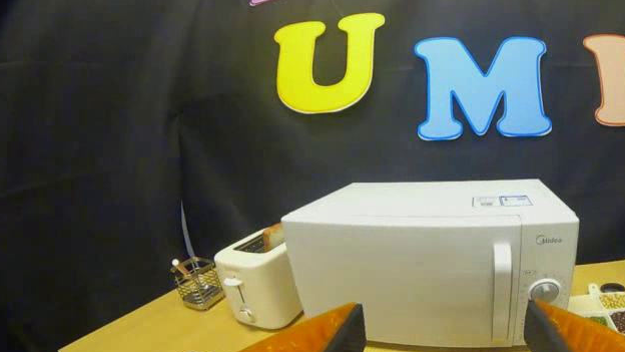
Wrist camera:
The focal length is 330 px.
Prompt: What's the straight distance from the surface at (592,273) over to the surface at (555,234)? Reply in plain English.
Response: About 36.9 cm.

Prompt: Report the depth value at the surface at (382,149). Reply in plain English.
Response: Around 81.0 cm.

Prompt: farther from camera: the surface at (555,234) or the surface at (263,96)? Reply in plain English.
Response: The surface at (263,96) sits farther back.

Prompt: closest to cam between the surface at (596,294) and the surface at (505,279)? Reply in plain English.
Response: I'd say the surface at (505,279).

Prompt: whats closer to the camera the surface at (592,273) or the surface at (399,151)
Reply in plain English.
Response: The surface at (592,273) is nearer.

